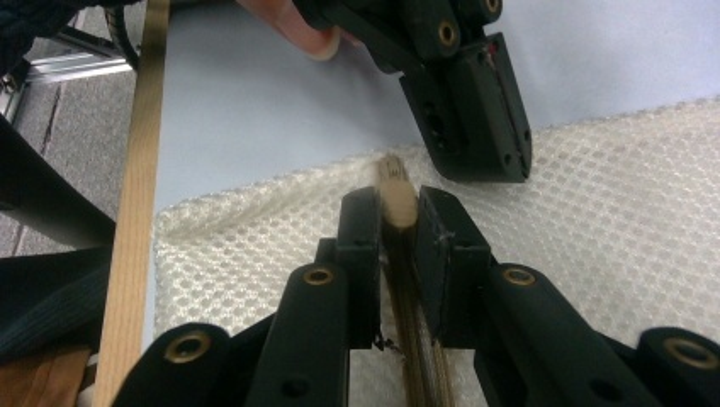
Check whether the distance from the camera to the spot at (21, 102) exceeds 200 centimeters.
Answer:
no
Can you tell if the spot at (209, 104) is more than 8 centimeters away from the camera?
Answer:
yes
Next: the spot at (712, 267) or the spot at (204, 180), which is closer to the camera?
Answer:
the spot at (712, 267)
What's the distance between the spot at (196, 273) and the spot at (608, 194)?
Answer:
12.7 centimeters
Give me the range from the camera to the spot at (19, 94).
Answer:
97.5 centimeters
